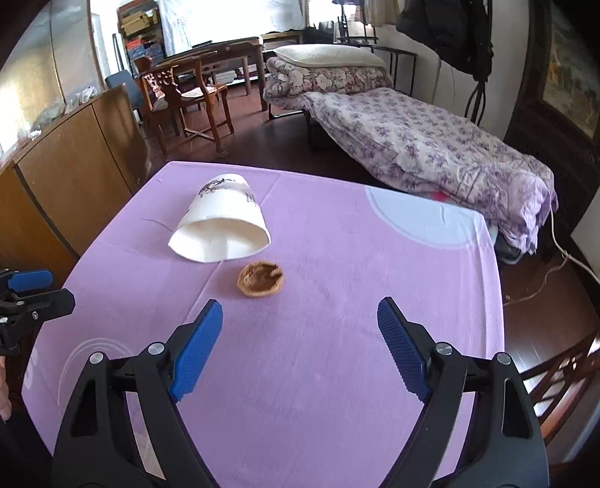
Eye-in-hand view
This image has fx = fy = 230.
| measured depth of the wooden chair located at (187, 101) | 1.003 m |
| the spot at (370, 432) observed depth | 0.103 m |
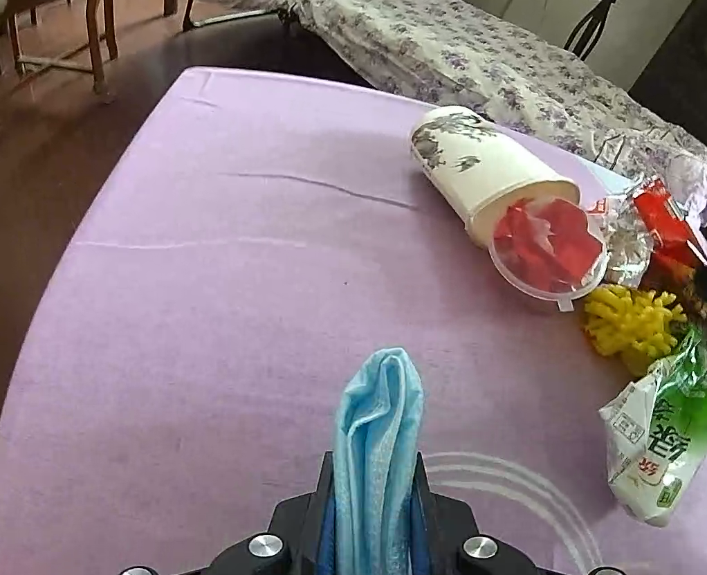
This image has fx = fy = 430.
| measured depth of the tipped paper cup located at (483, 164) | 0.196 m |
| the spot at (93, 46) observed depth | 0.905 m |
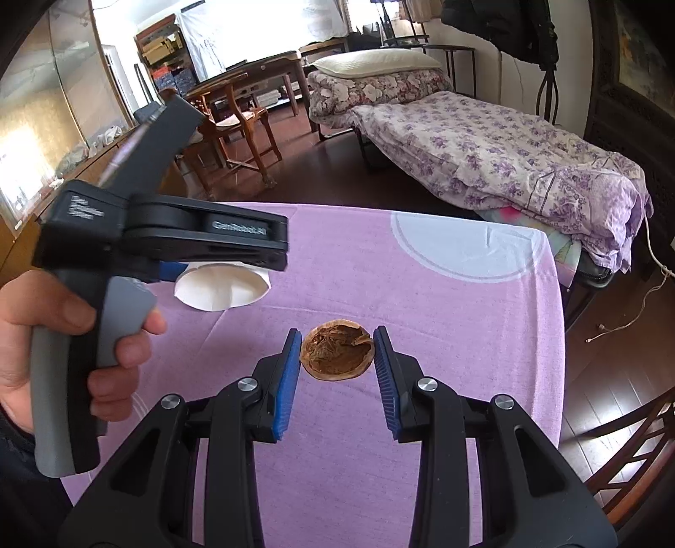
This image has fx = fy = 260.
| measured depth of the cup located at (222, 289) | 0.212 m |
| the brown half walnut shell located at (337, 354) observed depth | 0.123 m |
